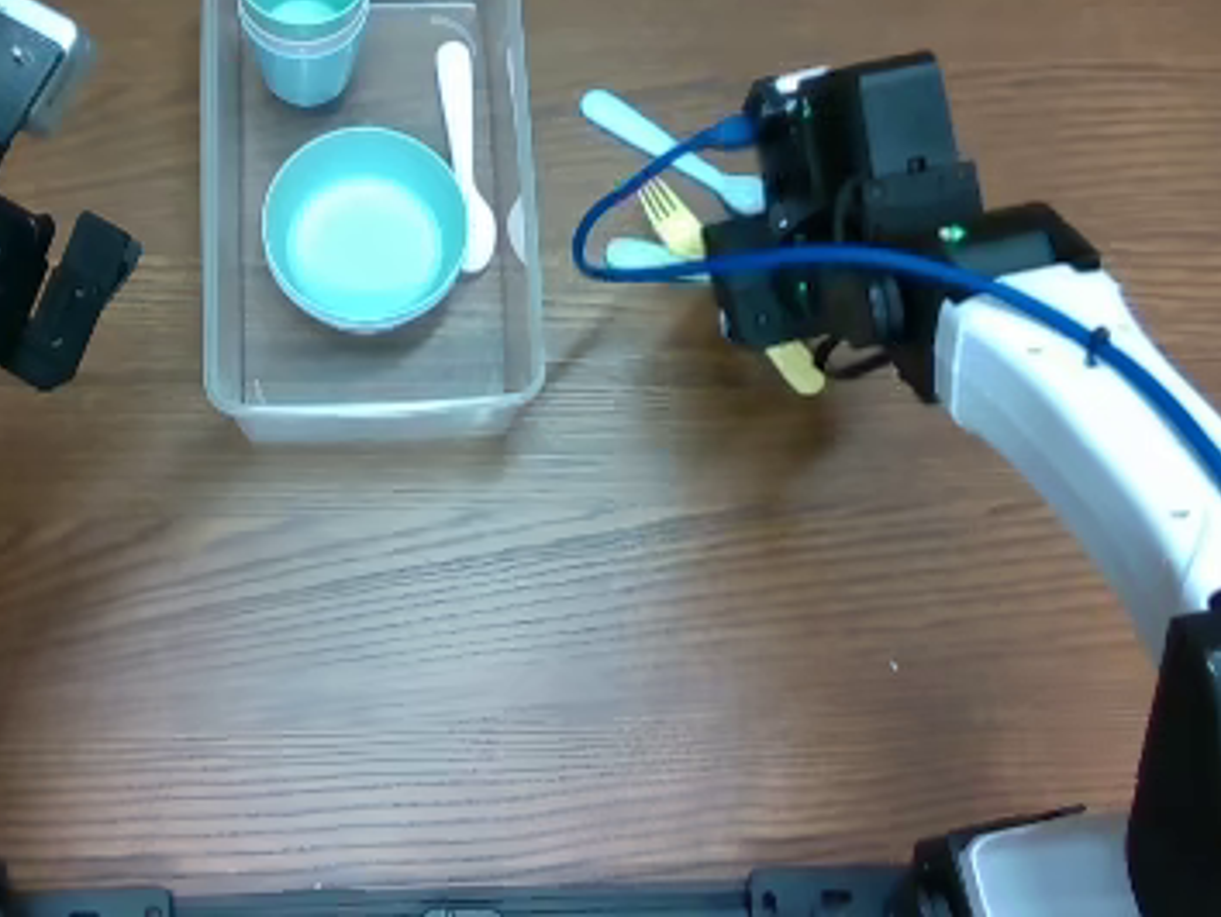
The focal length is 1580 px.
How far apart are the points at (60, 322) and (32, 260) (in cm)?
3.1
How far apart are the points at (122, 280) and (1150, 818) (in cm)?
41.0
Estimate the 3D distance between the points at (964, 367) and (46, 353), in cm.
34.3
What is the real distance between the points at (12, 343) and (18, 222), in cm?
5.0
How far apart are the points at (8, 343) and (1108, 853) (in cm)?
43.1
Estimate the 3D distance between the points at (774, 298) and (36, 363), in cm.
38.6
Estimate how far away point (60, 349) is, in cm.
58.4
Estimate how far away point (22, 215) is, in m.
0.555
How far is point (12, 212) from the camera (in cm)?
55.7
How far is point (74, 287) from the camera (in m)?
0.577
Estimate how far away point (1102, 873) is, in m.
0.562
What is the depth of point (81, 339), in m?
0.582
